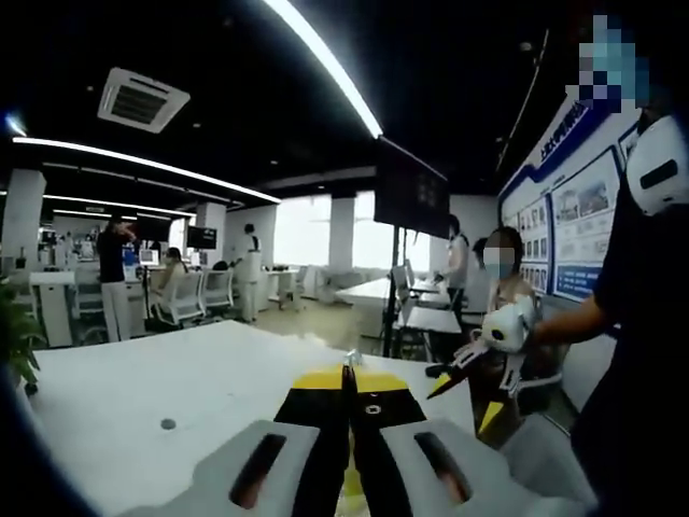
**Question:** Need to know how much deeper the spot at 539,247 is than the spot at 335,357. (in metres) A rough figure will do.
**Answer:** 1.2m

**Question:** Say which is nearer to the lens: the spot at 459,385 or the spot at 397,246.
**Answer:** The spot at 459,385

**Question:** what is the distance from camera to the spot at 282,239 minus the distance to the spot at 487,222
(in metres) A rough figure will do.
**Answer:** 1.6m

**Question:** Please tell me the depth of the spot at 242,291 as seen from the camera. (in metres) A rough figure will do.
**Answer:** 3.4m

**Question:** Estimate how far the spot at 242,291 lies from the spot at 397,246 in the physical scene. (in metres) A rough figure will do.
**Answer:** 3.1m

**Question:** The spot at 487,222 from the spot at 539,247, distance (metres)? A rough figure will do.
**Answer:** 2.4m

